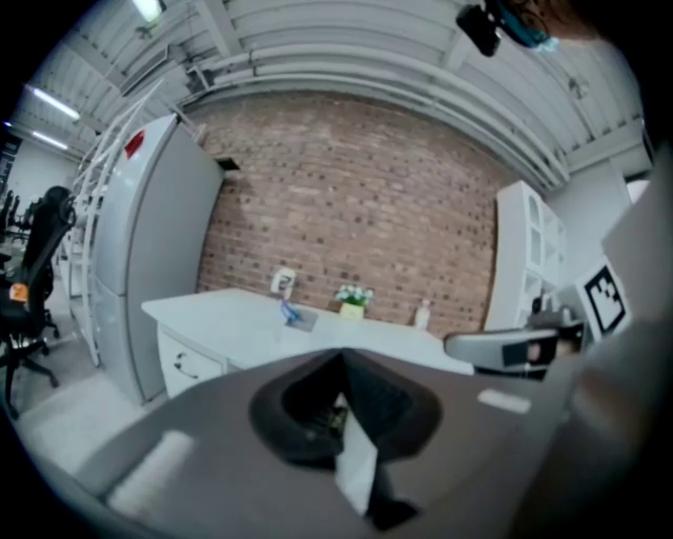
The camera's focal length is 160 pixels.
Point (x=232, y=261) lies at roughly ninety-one centimetres from the camera.
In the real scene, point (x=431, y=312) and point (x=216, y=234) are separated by one hundred fifty-four centimetres, point to point.
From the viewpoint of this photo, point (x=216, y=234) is ninety-one centimetres away.
